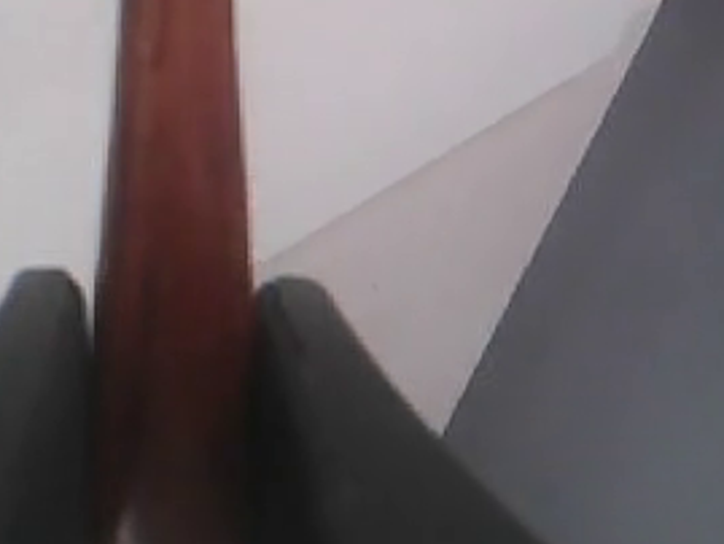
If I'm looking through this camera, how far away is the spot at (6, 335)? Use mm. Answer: About 105mm.
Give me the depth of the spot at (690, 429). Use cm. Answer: About 114.5cm.
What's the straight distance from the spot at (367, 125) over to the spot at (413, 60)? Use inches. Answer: About 1.2in.
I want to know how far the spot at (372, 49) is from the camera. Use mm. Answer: About 467mm.
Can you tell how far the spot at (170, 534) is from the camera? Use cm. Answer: About 11.6cm.
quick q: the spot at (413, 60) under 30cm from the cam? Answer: No.
